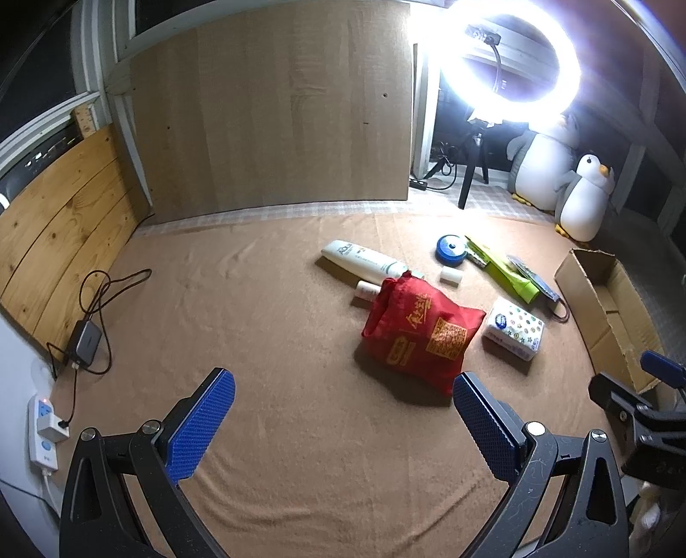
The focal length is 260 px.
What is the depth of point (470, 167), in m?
0.437
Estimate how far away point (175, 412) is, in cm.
7.0
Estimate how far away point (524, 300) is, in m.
0.320
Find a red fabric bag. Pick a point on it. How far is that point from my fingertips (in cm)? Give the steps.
Where the fingertips would meet: pixel (344, 361), depth ~ 13.1 cm
Red fabric bag: pixel (415, 330), depth ~ 24.5 cm
Ahead = object depth - fingertip depth = 24.5 - 13.1 = 11.4 cm
Right of the fingertips ~ 6.8 cm
Down from the fingertips ~ 0.1 cm
Straight-line distance = sqrt(ahead**2 + right**2 + down**2) = sqrt(11.4**2 + 6.8**2 + 0.1**2) = 13.3 cm
